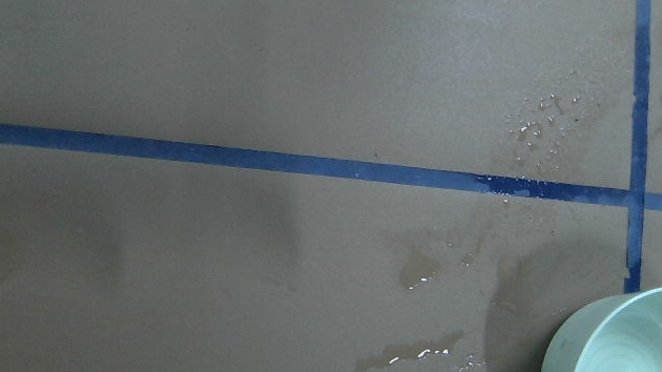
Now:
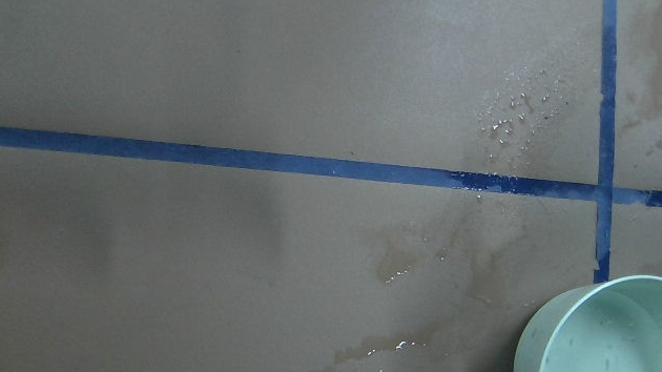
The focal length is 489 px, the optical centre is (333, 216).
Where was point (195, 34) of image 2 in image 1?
[216, 31]
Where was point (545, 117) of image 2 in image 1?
[576, 119]
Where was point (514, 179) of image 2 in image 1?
[543, 183]
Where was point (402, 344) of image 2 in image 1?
[425, 352]
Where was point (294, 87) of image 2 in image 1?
[317, 87]
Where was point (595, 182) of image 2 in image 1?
[627, 187]
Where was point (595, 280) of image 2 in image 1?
[625, 288]
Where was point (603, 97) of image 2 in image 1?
[636, 99]
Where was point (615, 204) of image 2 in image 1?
[647, 210]
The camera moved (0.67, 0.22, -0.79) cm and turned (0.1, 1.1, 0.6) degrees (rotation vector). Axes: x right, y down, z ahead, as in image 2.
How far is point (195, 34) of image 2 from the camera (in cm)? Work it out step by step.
Same point in image 1: (216, 31)
Lens distortion: small
Without the rotation = (216, 31) rotated by (-0.1, -1.1, -0.6) degrees = (204, 32)
Disparity in x = 204 − 195 = 9 px, too small to triangulate
Depth ≈ 26.1 cm
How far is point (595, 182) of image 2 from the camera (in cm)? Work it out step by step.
Same point in image 1: (627, 187)
Lens distortion: small
Without the rotation = (627, 187) rotated by (-0.1, -1.1, -0.6) degrees = (614, 185)
Disparity in x = 614 − 595 = 19 px
Pixels from centre = 614 − 333 = 281 px
Depth = (focal length × move right − pixels from centre × move ahead) ÷ disparity = (489 × 0.67 − 281 × (-0.79)) ÷ 19 = (327.63 − (-221.99)) ÷ 19 = 549.62 ÷ 19 = 28.9 cm
